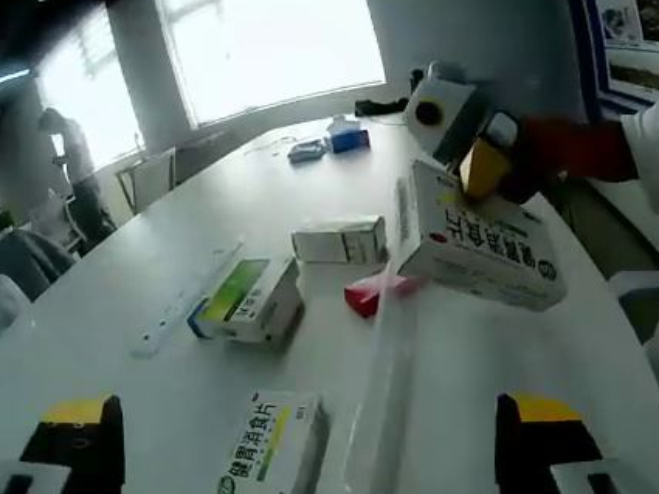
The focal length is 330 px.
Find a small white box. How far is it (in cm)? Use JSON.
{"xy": [337, 239], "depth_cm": 44.8}
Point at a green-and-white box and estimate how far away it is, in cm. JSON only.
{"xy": [272, 459], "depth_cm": 20.5}
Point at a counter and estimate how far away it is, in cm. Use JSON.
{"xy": [137, 395], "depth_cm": 32.3}
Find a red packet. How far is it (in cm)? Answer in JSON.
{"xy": [369, 295], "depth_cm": 35.8}
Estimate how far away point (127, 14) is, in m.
2.253
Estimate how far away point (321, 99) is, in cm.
238.5
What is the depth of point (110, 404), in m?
0.089
